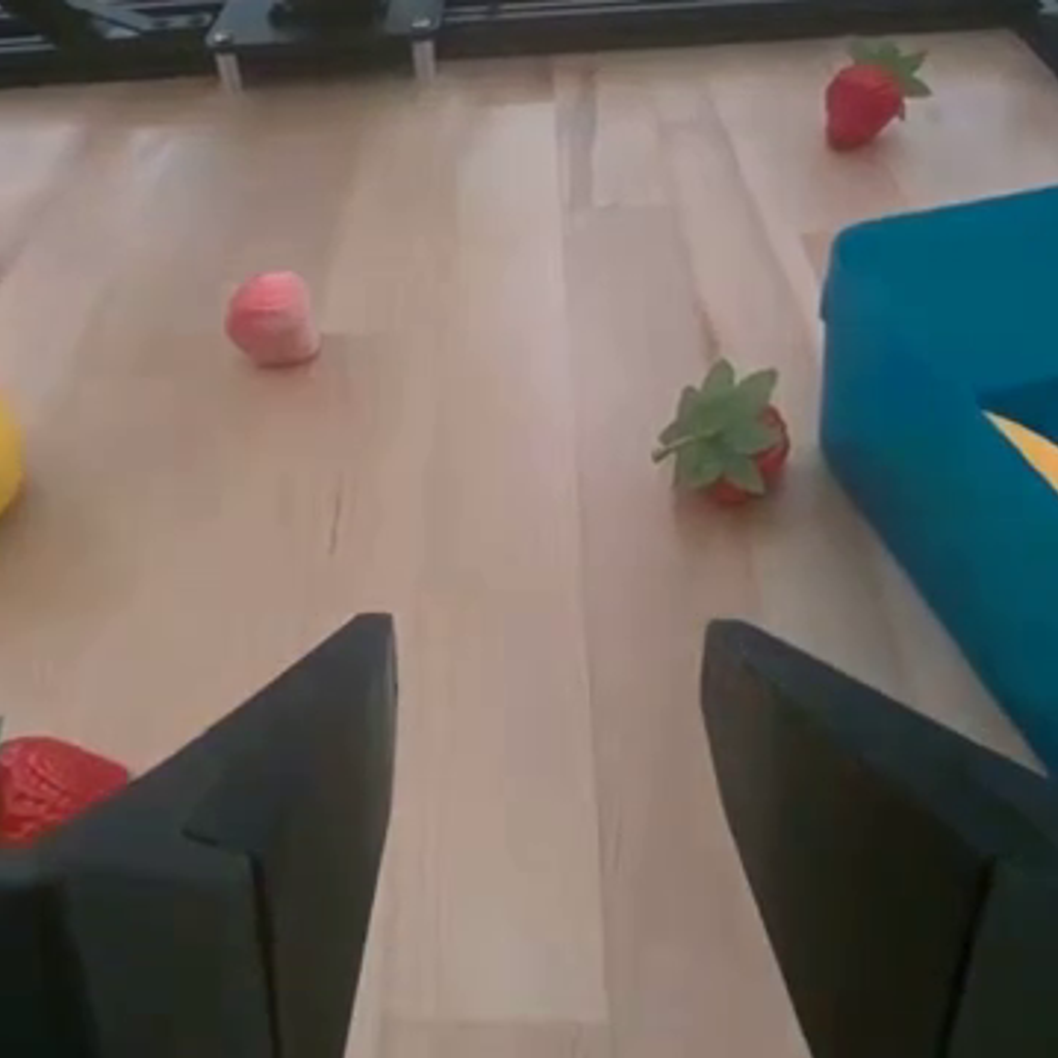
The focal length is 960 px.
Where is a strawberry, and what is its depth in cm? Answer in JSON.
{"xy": [864, 92], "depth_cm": 41.0}
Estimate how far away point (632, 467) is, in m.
0.304
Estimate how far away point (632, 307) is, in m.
0.360
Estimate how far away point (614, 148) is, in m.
0.443
